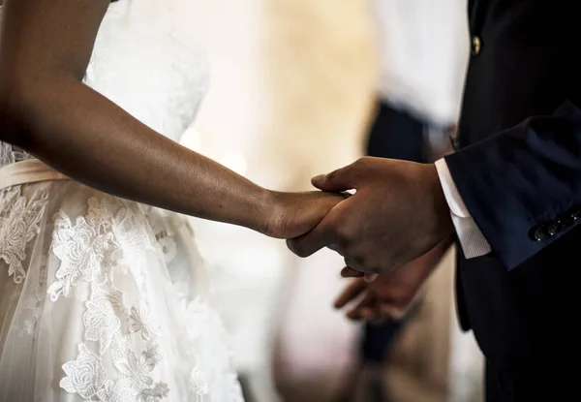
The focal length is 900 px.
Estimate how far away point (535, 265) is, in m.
0.924
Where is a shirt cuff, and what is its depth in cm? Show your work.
Pixel: (461, 216)
Edges: (438, 160), (479, 256)
Span in pixels = √((479 - 438)² + (256 - 160)²) = 104 px
Real span ≈ 9.8 cm
Distance from the camera = focal length × real span / span in pixels = 900 × 9.8 / 104 = 84.8 cm
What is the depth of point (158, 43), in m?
0.882
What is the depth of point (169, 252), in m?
0.897
